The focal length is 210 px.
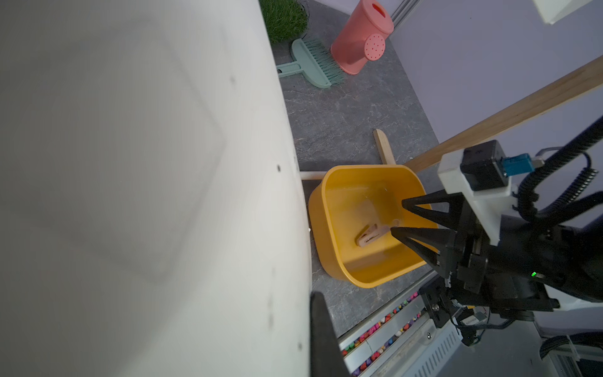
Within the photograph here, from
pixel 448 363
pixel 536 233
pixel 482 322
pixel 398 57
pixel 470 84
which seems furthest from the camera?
pixel 398 57

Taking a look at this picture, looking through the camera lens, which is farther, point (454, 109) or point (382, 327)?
point (454, 109)

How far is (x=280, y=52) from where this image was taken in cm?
44.3

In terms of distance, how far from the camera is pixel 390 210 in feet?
1.43

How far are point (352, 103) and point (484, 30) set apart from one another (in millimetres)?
435

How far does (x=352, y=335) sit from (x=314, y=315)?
29.8 cm

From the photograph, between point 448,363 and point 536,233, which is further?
point 448,363

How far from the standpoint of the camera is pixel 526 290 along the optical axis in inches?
12.30

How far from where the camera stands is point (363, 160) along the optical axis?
45.4cm

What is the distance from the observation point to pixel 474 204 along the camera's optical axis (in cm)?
19.2

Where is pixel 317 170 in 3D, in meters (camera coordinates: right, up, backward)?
(0.025, 0.027, -0.384)

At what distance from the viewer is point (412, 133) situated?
1.967 feet

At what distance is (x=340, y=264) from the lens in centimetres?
26.4

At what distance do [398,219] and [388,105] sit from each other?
0.31 m

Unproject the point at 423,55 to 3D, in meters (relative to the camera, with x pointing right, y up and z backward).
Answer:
(0.393, 0.402, -0.699)

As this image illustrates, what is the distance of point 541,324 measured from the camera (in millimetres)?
564

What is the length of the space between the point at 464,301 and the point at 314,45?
0.59 meters

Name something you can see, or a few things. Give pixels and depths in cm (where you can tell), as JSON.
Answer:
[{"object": "pale clothespin", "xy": [370, 234], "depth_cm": 37.9}, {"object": "grass", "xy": [284, 17], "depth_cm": 41.4}, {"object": "held postcard", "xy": [146, 179]}]
